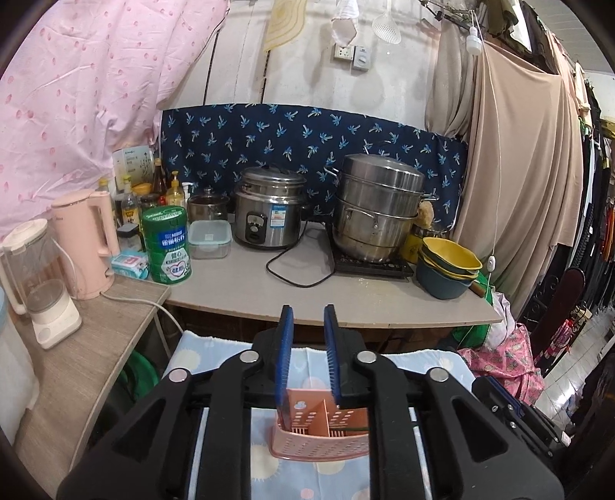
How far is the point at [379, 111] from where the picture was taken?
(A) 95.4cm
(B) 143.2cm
A

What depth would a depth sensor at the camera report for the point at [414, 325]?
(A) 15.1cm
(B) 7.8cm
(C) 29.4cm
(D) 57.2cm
D

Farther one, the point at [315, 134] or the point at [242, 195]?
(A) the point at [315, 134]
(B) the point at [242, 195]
A

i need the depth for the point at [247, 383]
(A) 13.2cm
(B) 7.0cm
B

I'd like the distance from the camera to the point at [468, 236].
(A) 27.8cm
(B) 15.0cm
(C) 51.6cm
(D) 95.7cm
D

